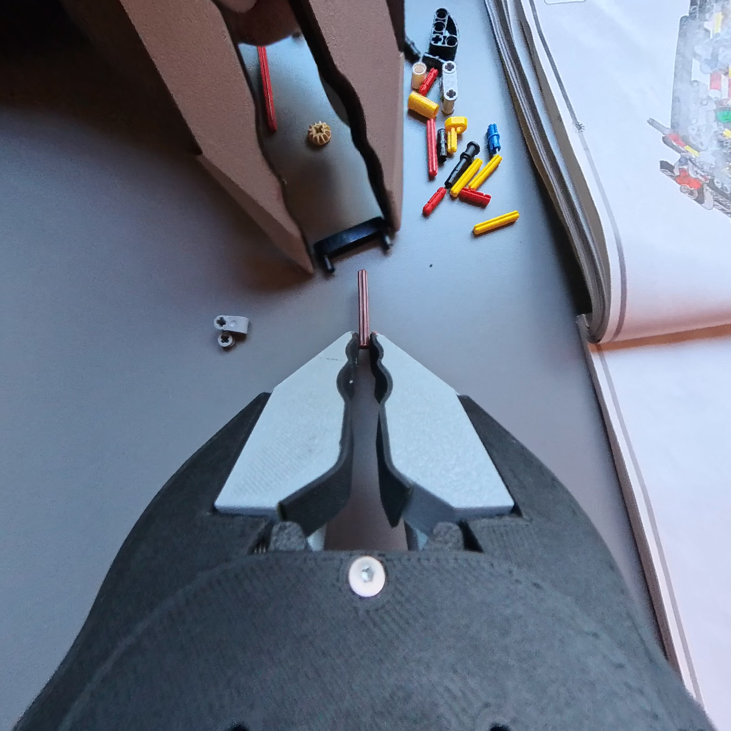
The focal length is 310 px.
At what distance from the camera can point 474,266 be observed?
157 mm

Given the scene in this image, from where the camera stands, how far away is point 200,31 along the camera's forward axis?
92 millimetres

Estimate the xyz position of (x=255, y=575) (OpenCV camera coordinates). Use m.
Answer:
(-0.018, 0.034, 0.050)

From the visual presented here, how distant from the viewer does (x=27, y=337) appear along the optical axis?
0.164m

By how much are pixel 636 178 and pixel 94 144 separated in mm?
282

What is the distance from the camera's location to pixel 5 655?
0.473ft

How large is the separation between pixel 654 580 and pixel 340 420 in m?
0.158

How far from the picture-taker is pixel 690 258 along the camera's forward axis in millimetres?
128

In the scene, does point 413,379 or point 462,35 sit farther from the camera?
point 462,35

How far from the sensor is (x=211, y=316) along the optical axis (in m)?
0.161

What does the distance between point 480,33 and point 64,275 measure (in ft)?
0.879

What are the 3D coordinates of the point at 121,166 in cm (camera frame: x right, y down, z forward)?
(-13.9, -11.3, 17.4)

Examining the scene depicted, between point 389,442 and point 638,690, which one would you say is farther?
point 389,442

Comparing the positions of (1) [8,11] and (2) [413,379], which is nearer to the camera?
(2) [413,379]

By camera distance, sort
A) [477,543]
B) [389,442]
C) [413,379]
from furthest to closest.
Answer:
[413,379] > [389,442] > [477,543]

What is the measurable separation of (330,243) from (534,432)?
136 millimetres

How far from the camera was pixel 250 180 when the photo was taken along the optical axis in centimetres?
11.8

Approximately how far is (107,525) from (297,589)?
0.160m

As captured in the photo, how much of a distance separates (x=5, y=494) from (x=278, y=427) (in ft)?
0.587

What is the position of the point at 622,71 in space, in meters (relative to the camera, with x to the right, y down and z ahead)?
(0.125, -0.143, 0.149)

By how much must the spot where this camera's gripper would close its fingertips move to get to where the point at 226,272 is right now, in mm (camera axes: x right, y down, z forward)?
(-74, -36, 11)

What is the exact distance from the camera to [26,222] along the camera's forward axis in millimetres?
173

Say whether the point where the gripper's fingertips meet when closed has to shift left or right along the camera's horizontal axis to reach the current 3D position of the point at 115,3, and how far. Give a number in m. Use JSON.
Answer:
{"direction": "left", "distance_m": 0.068}

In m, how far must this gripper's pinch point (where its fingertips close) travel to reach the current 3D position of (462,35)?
0.182

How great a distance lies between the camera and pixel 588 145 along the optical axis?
13.8 cm

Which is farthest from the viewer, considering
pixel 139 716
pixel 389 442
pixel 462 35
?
pixel 462 35

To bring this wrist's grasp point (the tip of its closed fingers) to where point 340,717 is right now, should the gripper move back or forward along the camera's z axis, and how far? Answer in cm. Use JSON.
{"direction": "back", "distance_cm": 11.6}
